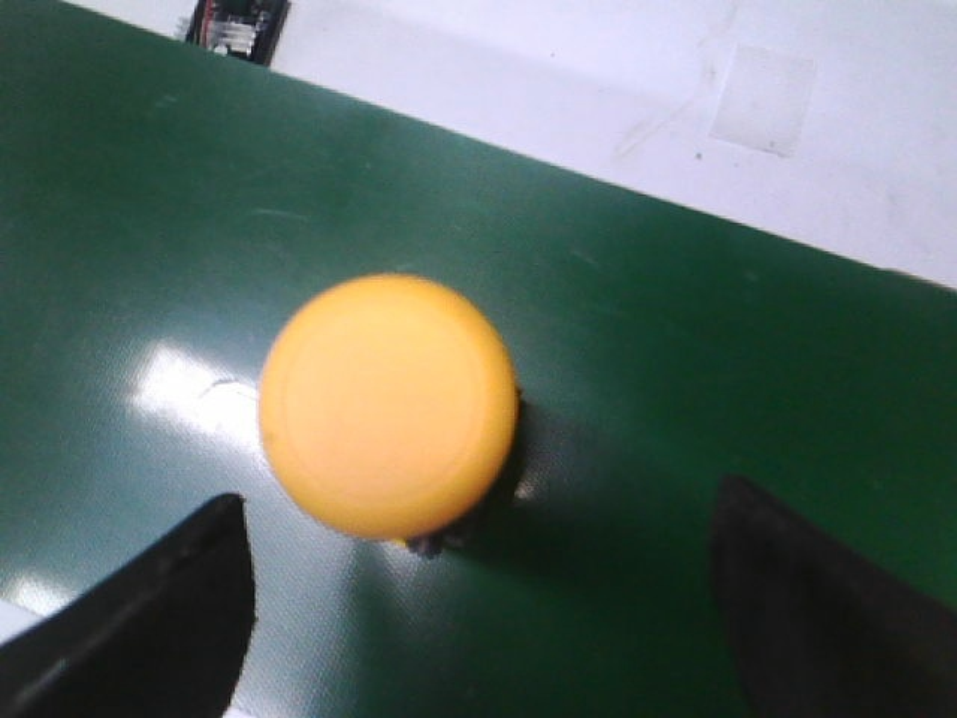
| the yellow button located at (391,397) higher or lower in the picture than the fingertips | Higher. |
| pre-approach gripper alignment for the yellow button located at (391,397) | 1.5 centimeters left, 2.5 centimeters up. |
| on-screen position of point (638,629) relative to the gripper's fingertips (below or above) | Below. |
